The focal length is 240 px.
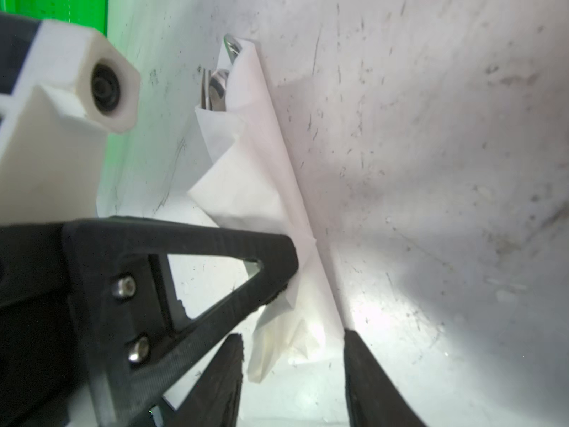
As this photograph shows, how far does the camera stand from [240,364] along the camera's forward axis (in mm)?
92

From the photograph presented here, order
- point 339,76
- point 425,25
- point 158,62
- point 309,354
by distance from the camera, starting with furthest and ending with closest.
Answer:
point 158,62, point 309,354, point 339,76, point 425,25

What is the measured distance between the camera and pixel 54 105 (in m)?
0.089

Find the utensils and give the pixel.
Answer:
[218,89]

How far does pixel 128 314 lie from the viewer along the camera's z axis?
8.3 cm

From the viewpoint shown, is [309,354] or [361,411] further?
[309,354]

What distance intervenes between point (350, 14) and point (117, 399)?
16.6 cm

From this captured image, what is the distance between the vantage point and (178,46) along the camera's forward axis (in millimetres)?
216

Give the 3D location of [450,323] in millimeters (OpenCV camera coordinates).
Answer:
(69, 43, 99)

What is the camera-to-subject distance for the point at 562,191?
0.238ft

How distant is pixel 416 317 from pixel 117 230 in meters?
0.124

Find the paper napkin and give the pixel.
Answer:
[266,178]

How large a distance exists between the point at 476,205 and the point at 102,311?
0.436ft

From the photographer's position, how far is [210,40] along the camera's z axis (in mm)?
182

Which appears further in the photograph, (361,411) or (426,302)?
(426,302)

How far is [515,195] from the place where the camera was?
0.080 meters

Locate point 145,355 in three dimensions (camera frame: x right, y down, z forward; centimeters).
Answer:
(-4.8, 4.6, 8.6)

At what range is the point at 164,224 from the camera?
0.088 meters

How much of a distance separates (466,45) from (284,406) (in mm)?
222
